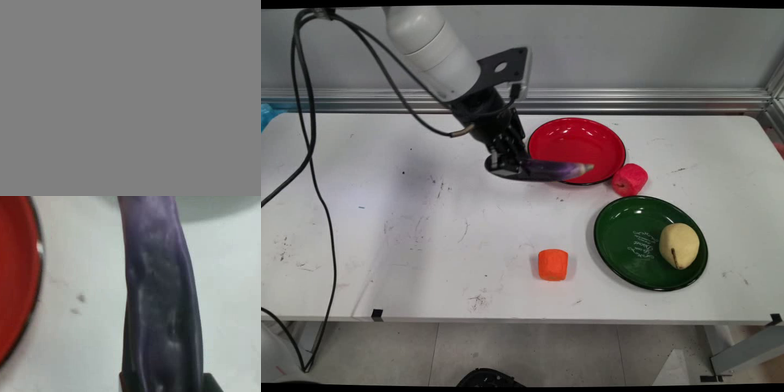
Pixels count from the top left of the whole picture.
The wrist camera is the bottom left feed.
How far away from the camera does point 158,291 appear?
171mm

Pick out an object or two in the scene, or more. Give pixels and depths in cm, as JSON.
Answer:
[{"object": "eggplant", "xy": [160, 330], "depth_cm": 16.7}]

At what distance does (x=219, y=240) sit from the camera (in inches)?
14.72

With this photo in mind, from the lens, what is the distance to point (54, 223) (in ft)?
1.256

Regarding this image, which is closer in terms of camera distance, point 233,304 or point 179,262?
point 179,262

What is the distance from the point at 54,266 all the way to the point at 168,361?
8.95 inches

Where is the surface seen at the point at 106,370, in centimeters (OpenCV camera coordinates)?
(-1.8, 5.8, 35.5)

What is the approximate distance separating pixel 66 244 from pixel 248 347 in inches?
6.31

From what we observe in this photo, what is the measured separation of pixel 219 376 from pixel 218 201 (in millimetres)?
136

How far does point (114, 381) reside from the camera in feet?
1.159

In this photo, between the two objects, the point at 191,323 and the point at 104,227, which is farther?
the point at 104,227

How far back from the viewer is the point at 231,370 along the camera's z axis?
0.352 meters

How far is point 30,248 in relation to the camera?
35.7cm

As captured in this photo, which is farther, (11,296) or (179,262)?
(11,296)

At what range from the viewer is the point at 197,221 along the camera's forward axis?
378mm

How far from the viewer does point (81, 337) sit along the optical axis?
1.185 ft

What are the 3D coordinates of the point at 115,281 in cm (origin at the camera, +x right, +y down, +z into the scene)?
(-1.2, -1.0, 37.0)

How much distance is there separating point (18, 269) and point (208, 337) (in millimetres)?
156
